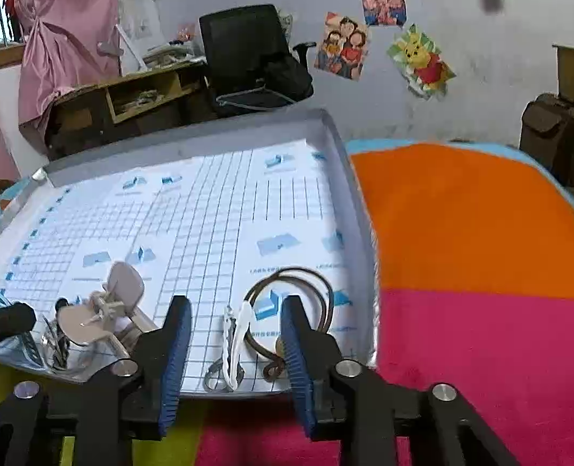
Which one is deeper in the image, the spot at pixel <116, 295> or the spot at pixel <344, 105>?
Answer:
It would be the spot at pixel <344, 105>.
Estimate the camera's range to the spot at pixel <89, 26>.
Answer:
It's 109.5 centimetres away.
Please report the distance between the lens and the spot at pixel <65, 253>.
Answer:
Looks like 23.5 centimetres.
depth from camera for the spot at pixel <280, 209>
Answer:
Approximately 23.5 centimetres.
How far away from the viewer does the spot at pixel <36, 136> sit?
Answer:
About 93.8 centimetres.
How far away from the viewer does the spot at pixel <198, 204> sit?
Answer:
Looks like 25.6 centimetres.
